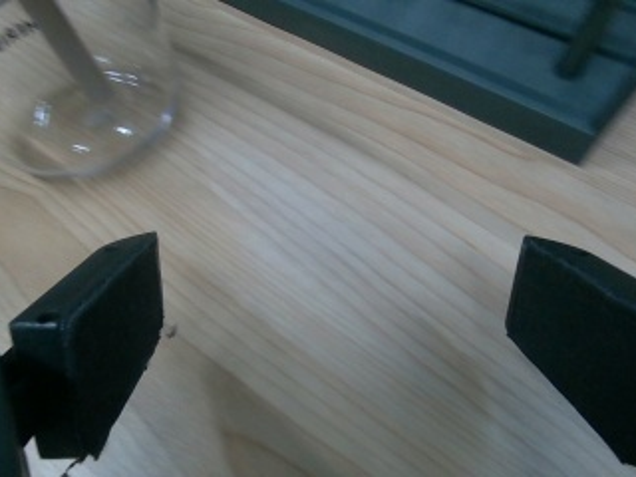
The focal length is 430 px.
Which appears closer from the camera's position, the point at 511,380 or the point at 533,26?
the point at 511,380

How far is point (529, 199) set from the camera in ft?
0.469

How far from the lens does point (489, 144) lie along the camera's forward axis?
0.156 metres

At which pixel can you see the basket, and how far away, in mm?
(485, 60), 154 mm

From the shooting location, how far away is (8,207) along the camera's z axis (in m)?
0.142

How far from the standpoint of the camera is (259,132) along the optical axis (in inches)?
6.27

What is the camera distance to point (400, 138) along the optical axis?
0.516ft

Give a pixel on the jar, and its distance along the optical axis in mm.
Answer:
[94,90], 153 mm

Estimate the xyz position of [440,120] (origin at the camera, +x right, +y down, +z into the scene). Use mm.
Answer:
(45, -44, 162)

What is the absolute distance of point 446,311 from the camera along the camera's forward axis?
0.404ft

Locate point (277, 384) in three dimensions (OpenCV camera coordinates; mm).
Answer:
(-11, 38, 112)

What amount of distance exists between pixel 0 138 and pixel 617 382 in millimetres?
196

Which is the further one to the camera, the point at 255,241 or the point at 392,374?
the point at 255,241

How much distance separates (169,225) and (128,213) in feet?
0.052

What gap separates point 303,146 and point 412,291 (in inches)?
2.57

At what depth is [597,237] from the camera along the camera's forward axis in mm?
135

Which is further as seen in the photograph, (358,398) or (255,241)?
(255,241)

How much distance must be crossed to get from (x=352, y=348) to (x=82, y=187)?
0.353ft

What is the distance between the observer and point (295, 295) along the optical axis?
12.6cm
